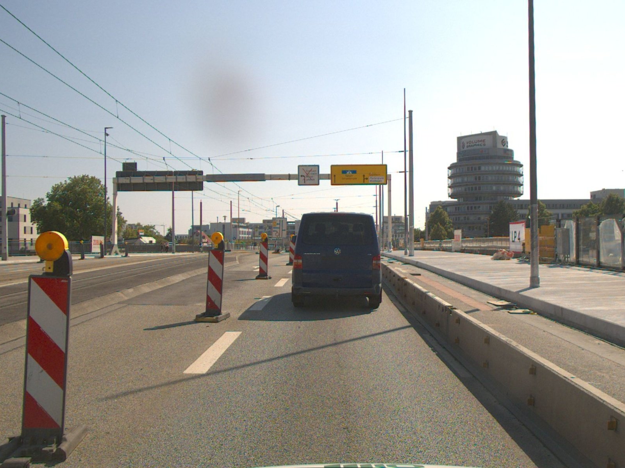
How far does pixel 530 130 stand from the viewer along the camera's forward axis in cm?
1612

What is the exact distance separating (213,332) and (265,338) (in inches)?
38.6

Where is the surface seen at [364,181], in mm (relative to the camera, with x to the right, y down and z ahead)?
(5363, -5146, 64739)

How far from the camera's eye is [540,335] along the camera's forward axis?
9593 mm

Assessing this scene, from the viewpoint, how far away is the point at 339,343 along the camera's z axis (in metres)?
8.83

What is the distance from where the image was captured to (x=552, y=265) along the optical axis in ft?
79.1

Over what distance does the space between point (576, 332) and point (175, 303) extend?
8.18m

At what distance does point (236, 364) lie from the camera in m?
7.50

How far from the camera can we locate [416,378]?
6761mm

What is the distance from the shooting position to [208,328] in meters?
10.3

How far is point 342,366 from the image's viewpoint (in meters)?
7.34

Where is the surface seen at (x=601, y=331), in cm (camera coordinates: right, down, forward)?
(481, 155, 1030)

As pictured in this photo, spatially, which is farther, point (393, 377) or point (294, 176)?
point (294, 176)

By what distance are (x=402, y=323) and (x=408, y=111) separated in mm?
34585

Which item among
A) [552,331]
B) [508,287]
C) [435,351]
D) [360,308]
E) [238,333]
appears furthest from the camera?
[508,287]

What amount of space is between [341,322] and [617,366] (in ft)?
16.0

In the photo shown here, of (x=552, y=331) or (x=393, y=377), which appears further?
(x=552, y=331)

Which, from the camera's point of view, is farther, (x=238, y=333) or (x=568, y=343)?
(x=238, y=333)

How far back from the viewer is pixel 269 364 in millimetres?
7575

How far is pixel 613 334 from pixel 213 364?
6.47 metres

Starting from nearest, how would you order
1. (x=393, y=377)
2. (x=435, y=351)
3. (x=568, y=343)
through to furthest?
1. (x=393, y=377)
2. (x=435, y=351)
3. (x=568, y=343)

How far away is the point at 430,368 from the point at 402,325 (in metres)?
3.39

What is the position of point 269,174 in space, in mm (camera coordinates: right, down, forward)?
(-4434, -5864, 65505)
